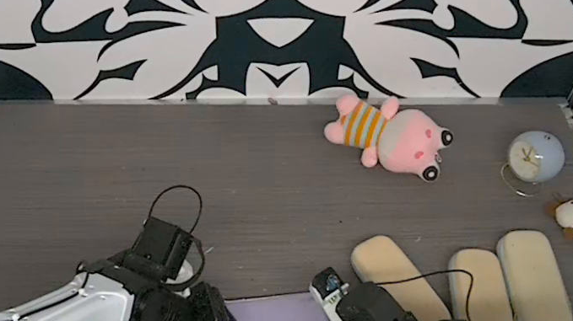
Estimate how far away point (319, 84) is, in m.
1.241
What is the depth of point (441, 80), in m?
1.245
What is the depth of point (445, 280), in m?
0.961
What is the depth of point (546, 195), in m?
1.094
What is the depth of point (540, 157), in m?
1.045
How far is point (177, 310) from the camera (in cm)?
78.3
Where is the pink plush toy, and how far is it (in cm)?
(408, 141), 109.1 cm
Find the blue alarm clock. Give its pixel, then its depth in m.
(537, 156), 1.045 m
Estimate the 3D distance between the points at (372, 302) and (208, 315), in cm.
21.5
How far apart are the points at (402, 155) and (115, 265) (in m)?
0.578
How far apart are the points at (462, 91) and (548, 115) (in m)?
0.166
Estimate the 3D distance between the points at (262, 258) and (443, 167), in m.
0.360
